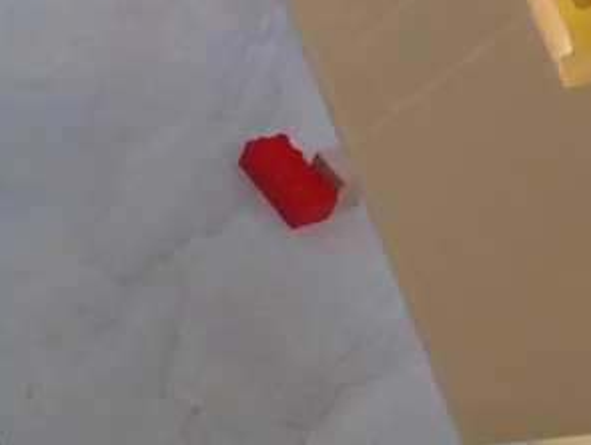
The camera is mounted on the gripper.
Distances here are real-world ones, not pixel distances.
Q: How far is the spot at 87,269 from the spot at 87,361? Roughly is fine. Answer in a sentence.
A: Measured point to point, the spot at 87,269 and the spot at 87,361 are 0.06 m apart.
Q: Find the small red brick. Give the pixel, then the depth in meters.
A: 293,181, 0.49 m
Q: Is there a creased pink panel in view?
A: No.
